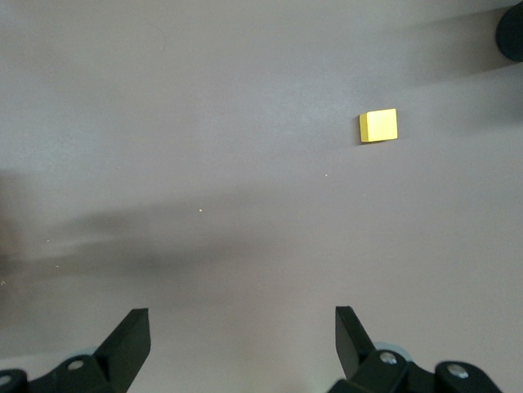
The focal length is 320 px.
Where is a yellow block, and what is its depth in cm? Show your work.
Location: (378, 124)
Endpoints: (360, 127), (396, 123)
Size in pixels = √((396 − 360)² + (127 − 123)²) = 36 px
Real size ≈ 5.8 cm
Distance = focal length × real size ÷ size in pixels = 320 × 5.8 ÷ 36 = 51.6 cm
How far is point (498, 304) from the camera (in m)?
0.625
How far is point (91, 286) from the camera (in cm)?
63.8
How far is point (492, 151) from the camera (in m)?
0.578
